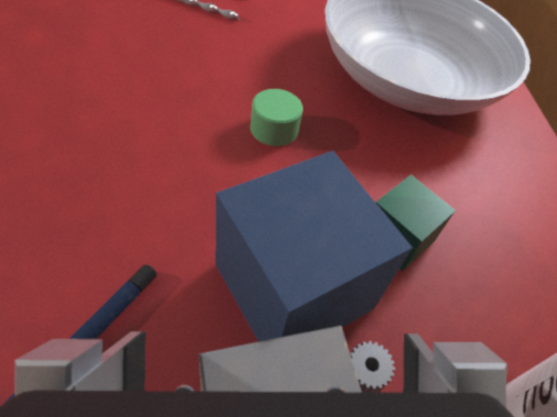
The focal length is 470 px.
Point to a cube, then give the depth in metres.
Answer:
[305, 248], 0.186 metres

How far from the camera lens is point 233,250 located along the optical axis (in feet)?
0.673

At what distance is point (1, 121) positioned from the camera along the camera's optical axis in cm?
28.8

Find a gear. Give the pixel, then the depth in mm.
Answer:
[373,363], 208 mm

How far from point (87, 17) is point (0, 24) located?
0.057 metres

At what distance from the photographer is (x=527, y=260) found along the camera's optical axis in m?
0.268

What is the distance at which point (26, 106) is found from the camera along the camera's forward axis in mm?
298

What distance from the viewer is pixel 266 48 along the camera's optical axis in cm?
36.2

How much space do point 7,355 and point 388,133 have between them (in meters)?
0.248

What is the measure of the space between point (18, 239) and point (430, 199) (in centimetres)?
21.1

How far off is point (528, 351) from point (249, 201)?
16.5 cm

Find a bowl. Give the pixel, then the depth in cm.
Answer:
[424, 44], 38.3 cm

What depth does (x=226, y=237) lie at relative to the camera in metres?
0.209

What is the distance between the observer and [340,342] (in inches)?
6.79

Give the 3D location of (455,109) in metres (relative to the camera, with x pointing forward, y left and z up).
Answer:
(0.296, -0.115, 0.065)

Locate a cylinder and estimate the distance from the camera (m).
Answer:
(275, 117), 0.285 m

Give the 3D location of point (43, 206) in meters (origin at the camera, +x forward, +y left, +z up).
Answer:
(0.257, 0.122, 0.001)

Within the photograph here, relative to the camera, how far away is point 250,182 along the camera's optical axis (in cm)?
20.3
